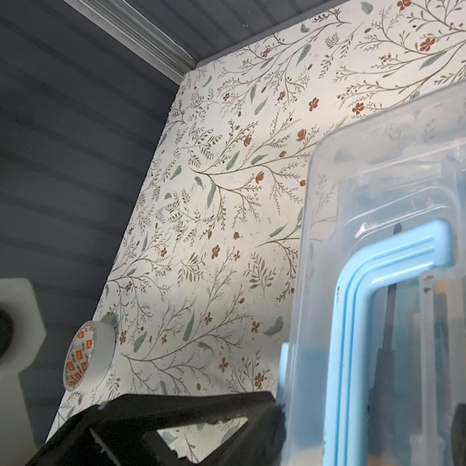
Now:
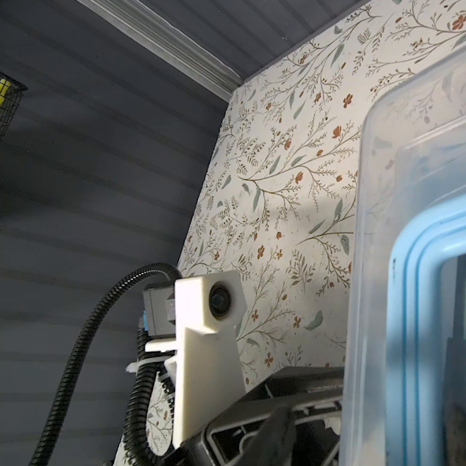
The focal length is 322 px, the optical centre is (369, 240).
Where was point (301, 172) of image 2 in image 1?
[262, 171]
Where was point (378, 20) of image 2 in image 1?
[347, 26]
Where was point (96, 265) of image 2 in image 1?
[14, 256]
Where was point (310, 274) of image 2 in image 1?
[270, 279]
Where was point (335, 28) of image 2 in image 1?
[302, 27]
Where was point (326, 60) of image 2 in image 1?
[292, 58]
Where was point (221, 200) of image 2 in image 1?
[169, 191]
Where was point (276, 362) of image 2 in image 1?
[232, 367]
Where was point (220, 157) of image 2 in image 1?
[169, 144]
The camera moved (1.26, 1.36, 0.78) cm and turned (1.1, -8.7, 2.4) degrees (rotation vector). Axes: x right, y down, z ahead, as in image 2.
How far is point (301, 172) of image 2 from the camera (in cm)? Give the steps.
Same point in image 1: (262, 171)
Lens distortion: small, but non-square pixels can throw off triangulation
Depth by eye ~ 41.9 cm
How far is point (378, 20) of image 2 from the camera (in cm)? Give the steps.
Same point in image 1: (347, 26)
Lens distortion: small, but non-square pixels can throw off triangulation
Depth by eye ~ 40.1 cm
